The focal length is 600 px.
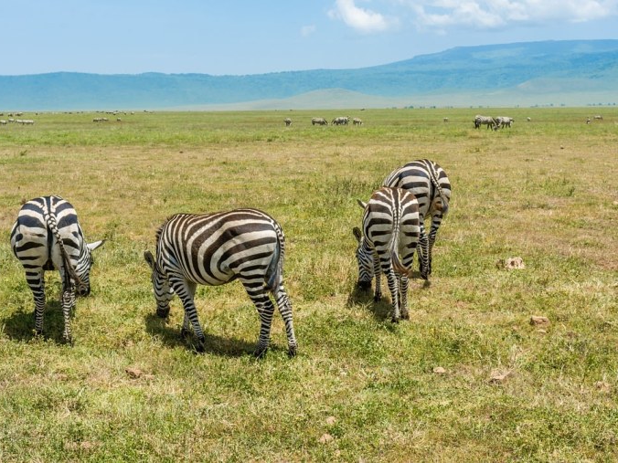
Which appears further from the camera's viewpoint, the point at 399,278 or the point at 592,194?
the point at 592,194

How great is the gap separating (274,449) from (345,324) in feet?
12.0

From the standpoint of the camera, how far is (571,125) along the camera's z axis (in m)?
64.8

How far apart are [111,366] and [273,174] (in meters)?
18.9

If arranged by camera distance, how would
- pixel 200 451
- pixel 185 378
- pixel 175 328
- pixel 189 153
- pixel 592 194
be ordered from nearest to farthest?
pixel 200 451 < pixel 185 378 < pixel 175 328 < pixel 592 194 < pixel 189 153

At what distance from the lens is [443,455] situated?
613 cm

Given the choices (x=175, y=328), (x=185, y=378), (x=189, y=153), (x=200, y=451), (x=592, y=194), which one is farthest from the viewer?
(x=189, y=153)

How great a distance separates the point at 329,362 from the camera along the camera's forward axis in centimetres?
844

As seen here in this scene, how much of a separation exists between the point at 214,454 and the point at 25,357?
3.98m

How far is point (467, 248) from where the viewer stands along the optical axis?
1437cm

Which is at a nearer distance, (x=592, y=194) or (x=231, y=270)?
(x=231, y=270)

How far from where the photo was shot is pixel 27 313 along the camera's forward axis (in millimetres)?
10552

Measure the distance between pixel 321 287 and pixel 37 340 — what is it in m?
5.00

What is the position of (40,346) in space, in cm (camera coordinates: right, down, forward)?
(-401, 172, 914)

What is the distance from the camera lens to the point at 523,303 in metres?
10.5

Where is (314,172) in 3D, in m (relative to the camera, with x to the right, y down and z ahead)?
(0.28, -2.71, 27.49)

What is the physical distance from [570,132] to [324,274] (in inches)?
1813

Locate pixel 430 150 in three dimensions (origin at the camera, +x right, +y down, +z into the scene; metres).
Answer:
(7.60, -5.10, 37.54)

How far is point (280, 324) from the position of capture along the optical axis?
10043mm

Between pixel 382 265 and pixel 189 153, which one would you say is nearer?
pixel 382 265

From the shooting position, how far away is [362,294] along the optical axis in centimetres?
1154

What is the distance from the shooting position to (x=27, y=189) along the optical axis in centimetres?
2335

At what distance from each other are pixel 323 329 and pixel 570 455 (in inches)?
171
